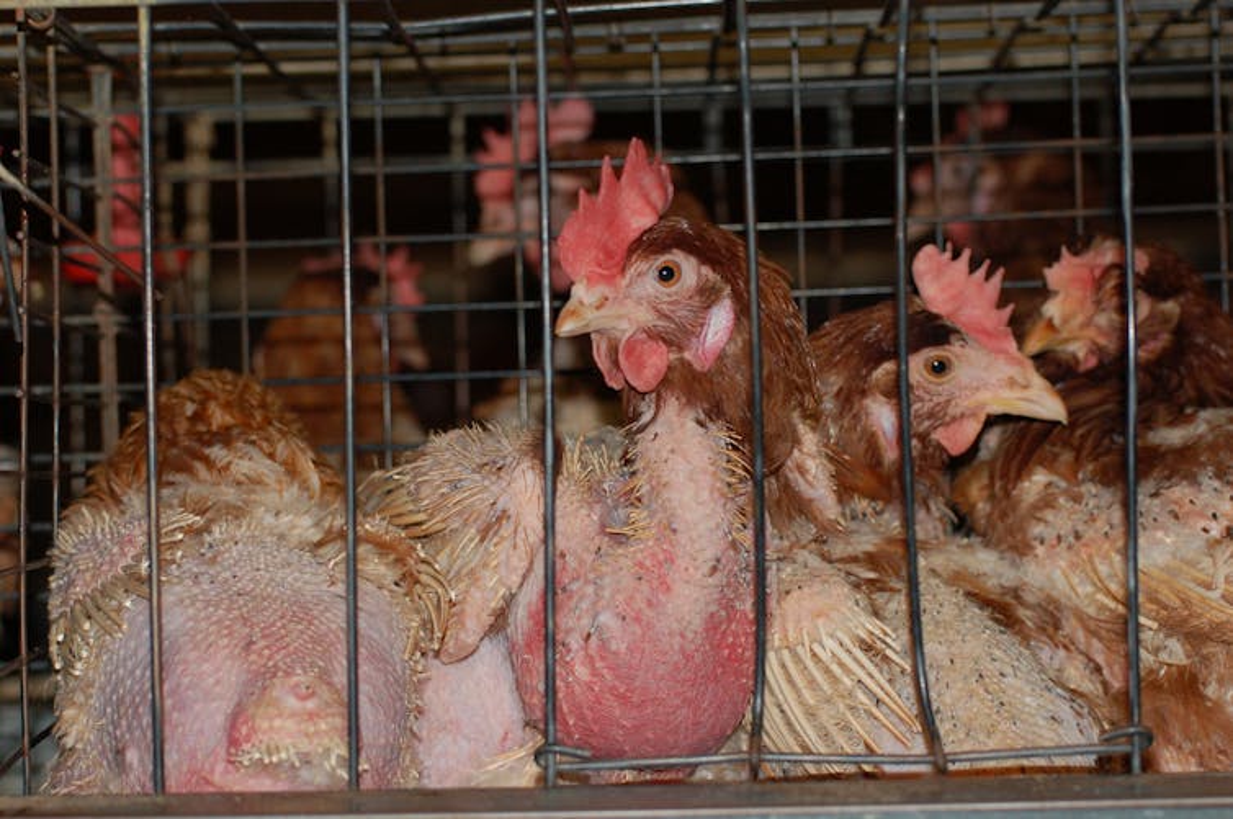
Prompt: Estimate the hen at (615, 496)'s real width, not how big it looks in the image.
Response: 0.192 m.

